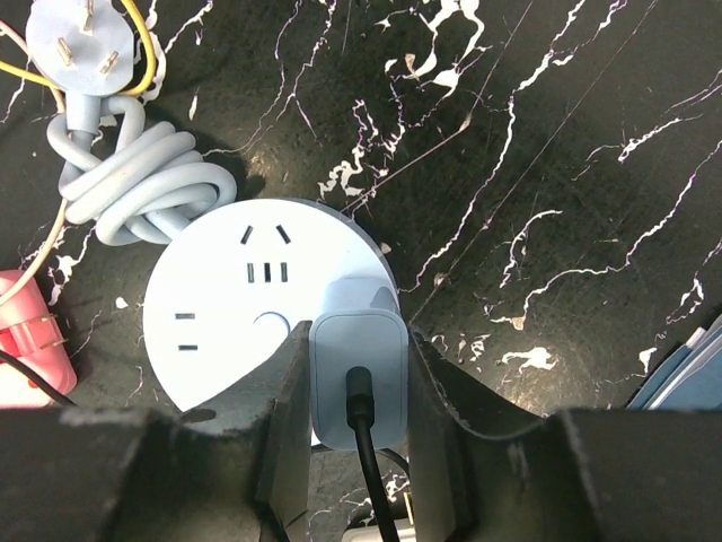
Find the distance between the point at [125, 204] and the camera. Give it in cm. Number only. 15.4
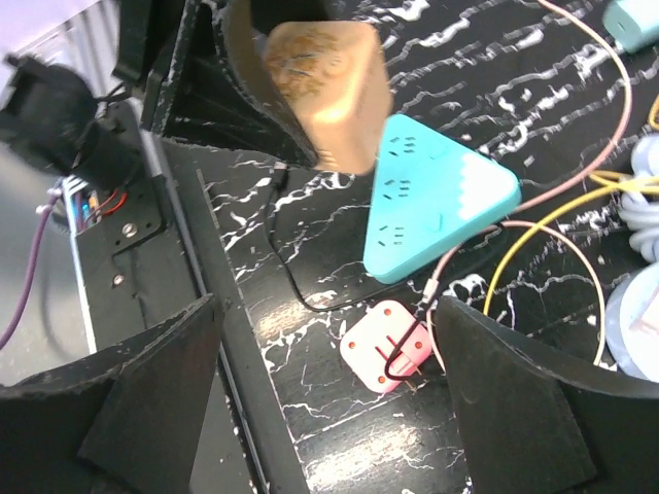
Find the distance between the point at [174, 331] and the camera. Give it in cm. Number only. 10.6
